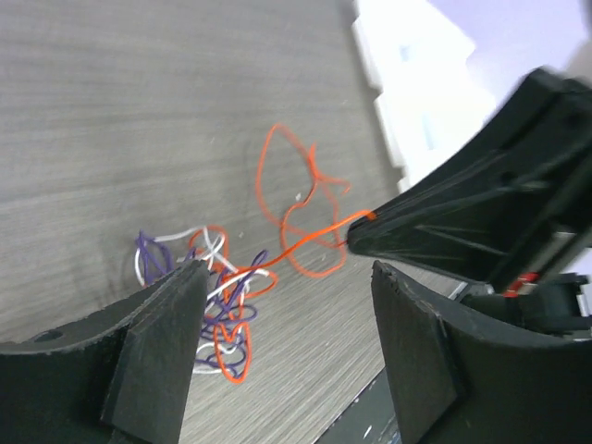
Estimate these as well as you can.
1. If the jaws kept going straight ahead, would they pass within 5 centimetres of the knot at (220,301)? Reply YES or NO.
NO.
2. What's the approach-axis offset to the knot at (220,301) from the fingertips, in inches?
1.2 inches.
